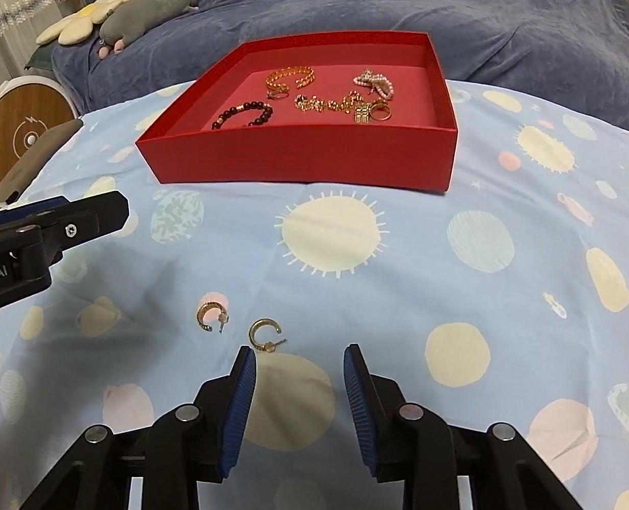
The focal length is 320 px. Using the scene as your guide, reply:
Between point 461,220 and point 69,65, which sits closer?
point 461,220

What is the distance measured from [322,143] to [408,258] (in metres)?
0.088

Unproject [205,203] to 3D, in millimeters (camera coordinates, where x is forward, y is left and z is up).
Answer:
(222, 80, 39)

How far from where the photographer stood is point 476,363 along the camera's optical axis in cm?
13.6

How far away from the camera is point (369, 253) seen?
18.2 cm

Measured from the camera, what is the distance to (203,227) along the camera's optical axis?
8.39 inches

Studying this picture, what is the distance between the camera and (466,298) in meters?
0.158

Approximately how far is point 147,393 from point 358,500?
0.125 metres

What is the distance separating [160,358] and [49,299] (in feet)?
0.473

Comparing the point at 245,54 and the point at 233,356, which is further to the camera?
the point at 245,54

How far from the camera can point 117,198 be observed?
124 mm

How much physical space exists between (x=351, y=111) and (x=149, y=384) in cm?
28.0

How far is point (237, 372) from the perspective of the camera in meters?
0.097

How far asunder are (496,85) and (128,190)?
31.06 inches

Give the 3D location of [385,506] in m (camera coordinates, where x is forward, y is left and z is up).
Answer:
(0.102, -0.033, -0.109)

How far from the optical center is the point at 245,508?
4.23 inches

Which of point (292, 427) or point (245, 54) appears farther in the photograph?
point (245, 54)

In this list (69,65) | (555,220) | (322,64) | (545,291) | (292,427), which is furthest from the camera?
(69,65)

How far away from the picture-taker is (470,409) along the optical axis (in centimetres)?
12.3

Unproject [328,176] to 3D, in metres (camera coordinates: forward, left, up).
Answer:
(0.213, -0.010, 0.054)

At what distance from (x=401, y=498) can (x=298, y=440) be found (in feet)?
0.182

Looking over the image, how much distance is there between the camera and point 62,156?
36.2 centimetres

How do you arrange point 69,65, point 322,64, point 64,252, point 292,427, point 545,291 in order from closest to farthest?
point 292,427, point 545,291, point 64,252, point 322,64, point 69,65
